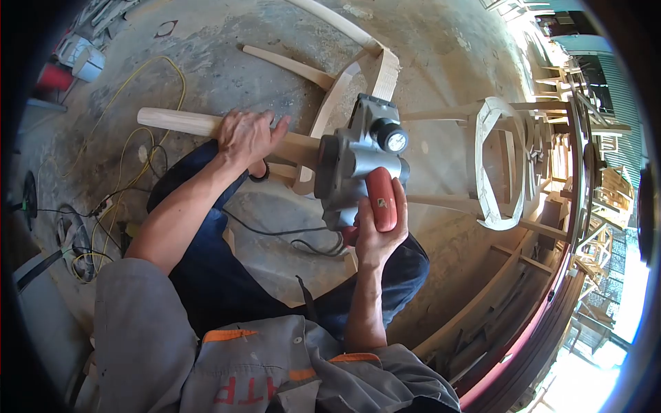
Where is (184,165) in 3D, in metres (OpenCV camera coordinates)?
(-0.258, -0.090, 0.303)

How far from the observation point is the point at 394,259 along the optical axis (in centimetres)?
52.3

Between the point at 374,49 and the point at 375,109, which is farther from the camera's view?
the point at 374,49

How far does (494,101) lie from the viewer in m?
0.503

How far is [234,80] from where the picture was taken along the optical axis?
65.5 cm

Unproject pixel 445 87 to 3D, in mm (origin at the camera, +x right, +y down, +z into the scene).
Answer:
(666, -741, 919)

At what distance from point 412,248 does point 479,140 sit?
1.309ft

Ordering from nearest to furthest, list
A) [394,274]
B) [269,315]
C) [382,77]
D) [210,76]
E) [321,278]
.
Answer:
[382,77] → [269,315] → [394,274] → [210,76] → [321,278]

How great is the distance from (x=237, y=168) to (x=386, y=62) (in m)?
0.368

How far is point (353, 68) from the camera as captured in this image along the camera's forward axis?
611mm

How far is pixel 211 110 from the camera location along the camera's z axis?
666 millimetres

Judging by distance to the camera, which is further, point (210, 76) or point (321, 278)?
point (321, 278)

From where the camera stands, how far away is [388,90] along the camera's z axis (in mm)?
357

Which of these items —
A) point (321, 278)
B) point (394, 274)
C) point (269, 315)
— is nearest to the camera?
point (269, 315)

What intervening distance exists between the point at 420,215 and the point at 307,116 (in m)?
0.742

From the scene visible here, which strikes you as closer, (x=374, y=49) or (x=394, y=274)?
(x=374, y=49)

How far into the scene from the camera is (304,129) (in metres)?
0.799

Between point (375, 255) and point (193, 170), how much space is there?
12.54 inches

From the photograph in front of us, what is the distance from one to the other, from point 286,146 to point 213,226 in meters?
0.190

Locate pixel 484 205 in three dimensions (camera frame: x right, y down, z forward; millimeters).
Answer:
(518, -38, 572)

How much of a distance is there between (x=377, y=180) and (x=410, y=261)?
1.014 feet

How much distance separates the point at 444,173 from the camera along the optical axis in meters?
1.053

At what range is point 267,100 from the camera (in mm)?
724
